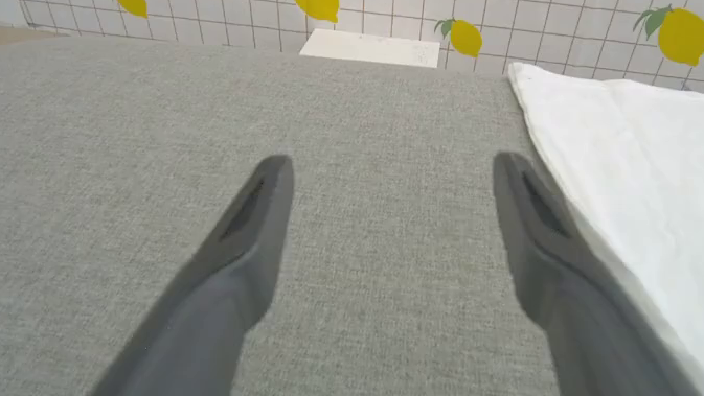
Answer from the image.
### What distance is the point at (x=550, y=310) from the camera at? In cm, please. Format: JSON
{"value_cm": 8.8}

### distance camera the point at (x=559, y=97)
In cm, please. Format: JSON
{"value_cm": 32.0}

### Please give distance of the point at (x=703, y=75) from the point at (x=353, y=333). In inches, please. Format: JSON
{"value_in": 34.4}

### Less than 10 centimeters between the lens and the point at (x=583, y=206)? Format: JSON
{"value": false}

